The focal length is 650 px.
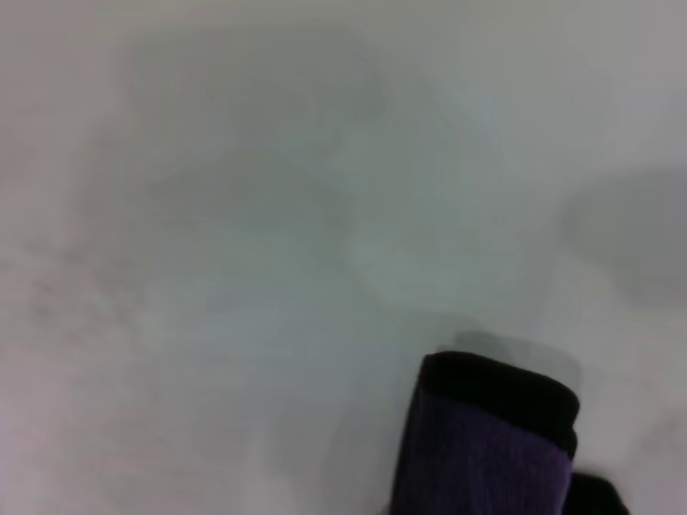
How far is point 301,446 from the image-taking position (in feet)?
0.93

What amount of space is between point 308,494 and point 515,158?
0.17m

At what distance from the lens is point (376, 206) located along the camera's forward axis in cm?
28.6

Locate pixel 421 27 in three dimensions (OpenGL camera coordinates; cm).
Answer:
(3.2, 10.6, -29.8)

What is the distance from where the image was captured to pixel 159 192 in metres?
0.28

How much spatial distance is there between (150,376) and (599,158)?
0.22 m

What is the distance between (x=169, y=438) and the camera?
28.3 cm

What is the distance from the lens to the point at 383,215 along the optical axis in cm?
28.6

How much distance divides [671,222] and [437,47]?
0.13 meters

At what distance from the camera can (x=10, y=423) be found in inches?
10.99

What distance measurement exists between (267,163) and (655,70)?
17.9 centimetres

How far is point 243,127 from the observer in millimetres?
286

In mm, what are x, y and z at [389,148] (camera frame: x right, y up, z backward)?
(17, 49, -287)

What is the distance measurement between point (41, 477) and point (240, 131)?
0.567ft

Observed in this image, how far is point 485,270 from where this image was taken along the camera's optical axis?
11.12 inches

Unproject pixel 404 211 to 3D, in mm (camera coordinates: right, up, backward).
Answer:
(24, 21, -286)

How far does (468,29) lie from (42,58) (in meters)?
0.19

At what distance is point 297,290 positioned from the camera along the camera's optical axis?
10.99 inches
